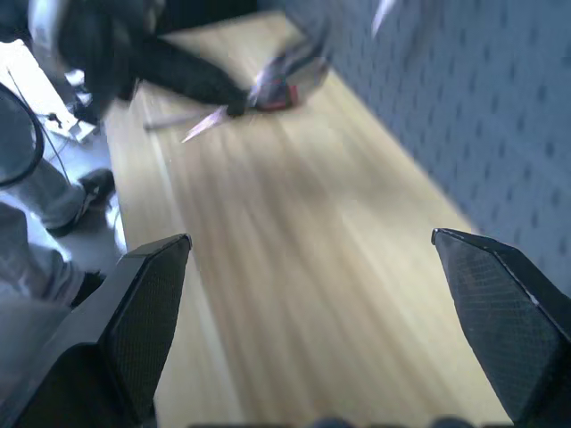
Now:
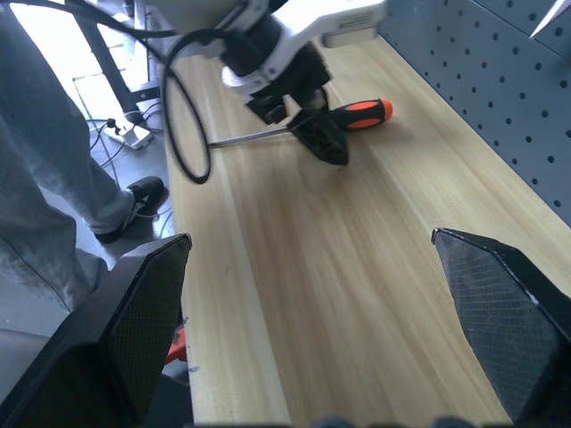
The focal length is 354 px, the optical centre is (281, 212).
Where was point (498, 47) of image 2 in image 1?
[369, 40]
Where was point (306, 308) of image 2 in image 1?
[226, 249]
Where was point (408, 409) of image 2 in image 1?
[299, 309]
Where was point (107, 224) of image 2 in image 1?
[58, 217]
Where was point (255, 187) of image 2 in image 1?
[186, 161]
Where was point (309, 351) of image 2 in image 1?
[228, 278]
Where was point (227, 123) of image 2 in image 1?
[162, 112]
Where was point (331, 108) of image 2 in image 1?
[250, 93]
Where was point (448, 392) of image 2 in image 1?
[327, 295]
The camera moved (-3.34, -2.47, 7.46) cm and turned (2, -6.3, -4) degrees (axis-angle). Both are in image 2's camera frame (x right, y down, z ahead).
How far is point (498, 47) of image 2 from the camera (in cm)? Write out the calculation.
Same point in image 1: (369, 40)
Lens distortion: small
Corrected for the turn = (369, 40) rotated by (-2, 6.3, 4) degrees = (422, 57)
Disparity in x = 422 - 498 = -76 px
Pixels from centre = 422 - 281 = 141 px
Depth = (focal length × move right - pixels from centre × move ahead) / disparity = (354 × (-3.34) - 141 × 7.46) / (-76) = (-1182.36 - 1051.86) / (-76) = -2234.22 / (-76) = 29.4 cm
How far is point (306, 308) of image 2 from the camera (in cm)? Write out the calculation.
Same point in image 1: (226, 249)
Lens distortion: small
Corrected for the turn = (226, 249) rotated by (-2, 6.3, 4) degrees = (262, 258)
Disparity in y = 258 - 308 = -50 px
Pixels from centre = 258 - 212 = 46 px
Depth = (focal length × move down - pixels from centre × move ahead) / disparity = (354 × (-2.47) - 46 × 7.46) / (-50) = (-874.38 - 343.16) / (-50) = -1217.54 / (-50) = 24.4 cm
